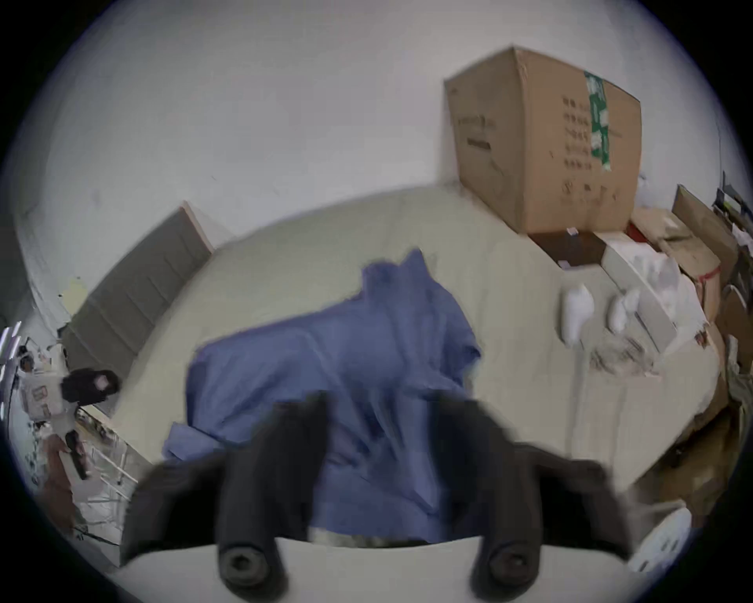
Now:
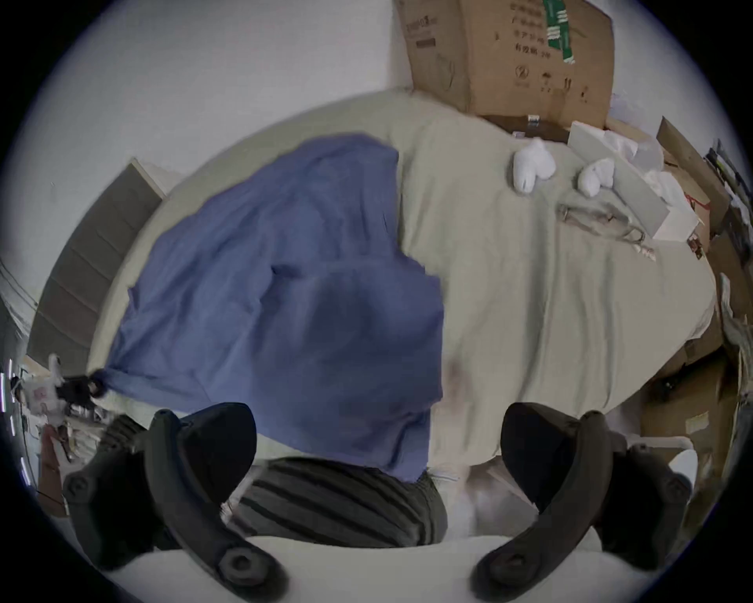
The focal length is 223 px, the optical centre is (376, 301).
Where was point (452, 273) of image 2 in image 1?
[519, 426]
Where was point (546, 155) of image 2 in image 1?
[588, 298]
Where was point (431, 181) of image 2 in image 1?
[503, 336]
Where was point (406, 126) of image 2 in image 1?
[470, 255]
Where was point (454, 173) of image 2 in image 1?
[519, 327]
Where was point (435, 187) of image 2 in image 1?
[506, 344]
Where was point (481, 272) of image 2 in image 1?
[536, 424]
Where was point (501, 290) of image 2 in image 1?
[547, 436]
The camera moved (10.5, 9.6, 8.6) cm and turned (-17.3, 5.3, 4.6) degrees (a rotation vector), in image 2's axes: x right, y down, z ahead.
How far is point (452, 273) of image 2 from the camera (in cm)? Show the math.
Match in image 1: (519, 426)
Lens distortion: too large to triangulate
Depth ≈ 18.6 cm
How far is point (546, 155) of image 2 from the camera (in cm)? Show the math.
Match in image 1: (588, 298)
Lens distortion: too large to triangulate
Depth ≈ 21.8 cm
